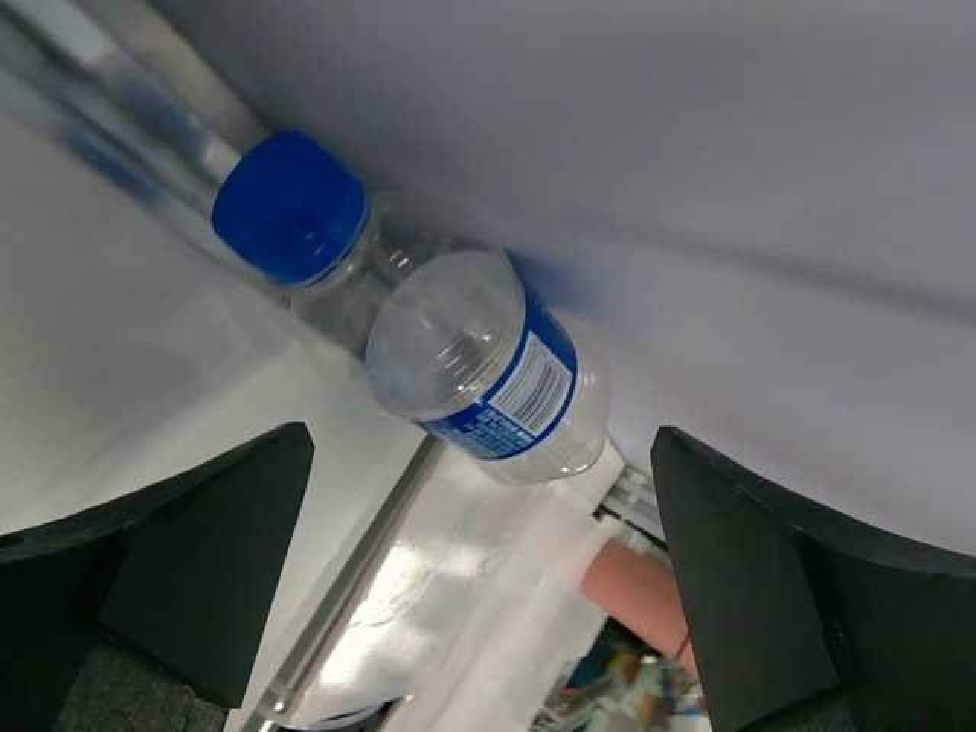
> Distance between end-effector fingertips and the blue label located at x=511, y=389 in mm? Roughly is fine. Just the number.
25
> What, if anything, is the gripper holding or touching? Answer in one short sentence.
The gripper does not appear to be holding anything, as its fingers are open.
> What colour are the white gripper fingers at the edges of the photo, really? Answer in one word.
Black
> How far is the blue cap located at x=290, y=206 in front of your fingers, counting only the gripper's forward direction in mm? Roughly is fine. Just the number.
22
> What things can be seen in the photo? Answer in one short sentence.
A clear plastic bottle, pale panels, a metal strip, an orange-pink cylindrical object, background clutter and two dark gripper fingers are in view.
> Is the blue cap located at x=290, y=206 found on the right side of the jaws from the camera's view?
no
